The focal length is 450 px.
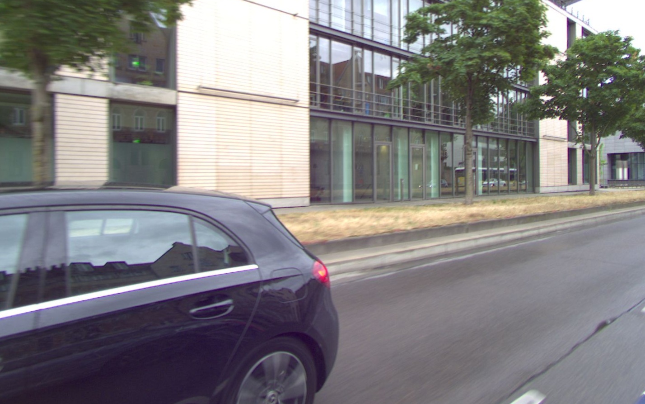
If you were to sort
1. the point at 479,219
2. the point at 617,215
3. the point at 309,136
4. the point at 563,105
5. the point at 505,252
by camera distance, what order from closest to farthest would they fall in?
the point at 505,252, the point at 479,219, the point at 617,215, the point at 309,136, the point at 563,105

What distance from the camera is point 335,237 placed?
728cm

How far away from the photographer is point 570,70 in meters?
29.2

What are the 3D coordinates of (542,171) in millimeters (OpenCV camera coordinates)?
(16930, -2282, 35542)

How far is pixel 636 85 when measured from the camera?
27.1 meters

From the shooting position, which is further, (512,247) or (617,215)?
(617,215)

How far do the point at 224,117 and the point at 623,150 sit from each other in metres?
74.2

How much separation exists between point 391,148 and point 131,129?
12720mm

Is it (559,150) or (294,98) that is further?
(559,150)

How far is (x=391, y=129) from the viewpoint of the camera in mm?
23309

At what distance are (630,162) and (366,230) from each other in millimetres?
74302

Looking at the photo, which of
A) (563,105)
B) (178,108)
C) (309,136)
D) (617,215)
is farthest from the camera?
(563,105)

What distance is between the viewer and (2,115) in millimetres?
11670

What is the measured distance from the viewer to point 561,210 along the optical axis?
13623mm

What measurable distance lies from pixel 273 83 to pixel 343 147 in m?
5.48

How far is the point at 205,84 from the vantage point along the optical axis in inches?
606

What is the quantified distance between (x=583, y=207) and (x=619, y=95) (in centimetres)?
1840

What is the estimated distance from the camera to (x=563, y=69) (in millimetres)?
27356

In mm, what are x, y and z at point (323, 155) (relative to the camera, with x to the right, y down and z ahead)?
(24, -2390, 24008)

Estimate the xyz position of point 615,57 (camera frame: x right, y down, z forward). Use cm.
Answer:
(1645, -783, 2569)

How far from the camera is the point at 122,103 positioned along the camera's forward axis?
48.2 ft

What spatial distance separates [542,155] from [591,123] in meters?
6.26

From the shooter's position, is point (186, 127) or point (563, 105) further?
point (563, 105)
